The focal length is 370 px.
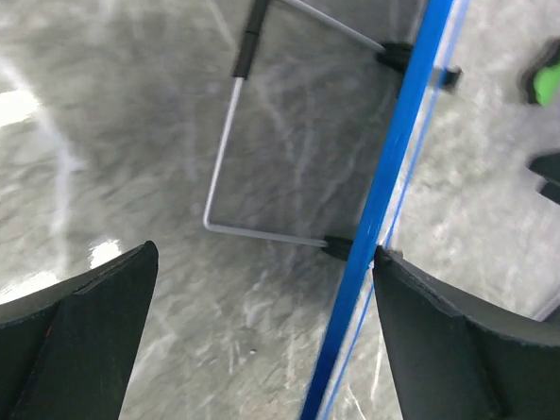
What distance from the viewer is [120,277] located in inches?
4.54

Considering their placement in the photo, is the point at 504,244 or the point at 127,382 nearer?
the point at 127,382

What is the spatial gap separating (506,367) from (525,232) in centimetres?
47.3

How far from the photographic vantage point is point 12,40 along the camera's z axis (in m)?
0.169

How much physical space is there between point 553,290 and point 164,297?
0.567 metres

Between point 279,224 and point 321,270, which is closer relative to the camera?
point 279,224

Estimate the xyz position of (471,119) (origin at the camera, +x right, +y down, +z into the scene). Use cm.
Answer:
(18.0, -8.5, 34.5)

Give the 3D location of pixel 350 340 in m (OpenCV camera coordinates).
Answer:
(0.066, 0.121, 0.342)

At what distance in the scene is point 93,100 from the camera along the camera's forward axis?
19.1cm

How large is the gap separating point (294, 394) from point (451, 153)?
0.862 ft

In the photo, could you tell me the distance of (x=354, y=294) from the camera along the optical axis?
0.436 feet

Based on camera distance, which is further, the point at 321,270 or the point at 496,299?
the point at 496,299

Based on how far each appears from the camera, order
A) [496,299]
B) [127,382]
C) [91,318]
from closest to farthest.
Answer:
[91,318]
[127,382]
[496,299]

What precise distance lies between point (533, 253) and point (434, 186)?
0.241 m

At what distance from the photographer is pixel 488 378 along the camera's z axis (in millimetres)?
66

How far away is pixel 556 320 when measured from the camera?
1.802 feet

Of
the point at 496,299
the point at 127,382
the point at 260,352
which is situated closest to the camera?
the point at 127,382

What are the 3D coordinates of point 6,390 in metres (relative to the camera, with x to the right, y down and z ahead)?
(-0.051, 0.034, 0.068)

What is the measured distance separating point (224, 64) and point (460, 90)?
0.222 meters

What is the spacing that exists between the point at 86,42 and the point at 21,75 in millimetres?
34

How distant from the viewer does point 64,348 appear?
0.086 metres

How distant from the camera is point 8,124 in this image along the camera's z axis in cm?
17.6

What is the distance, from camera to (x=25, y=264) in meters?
0.195
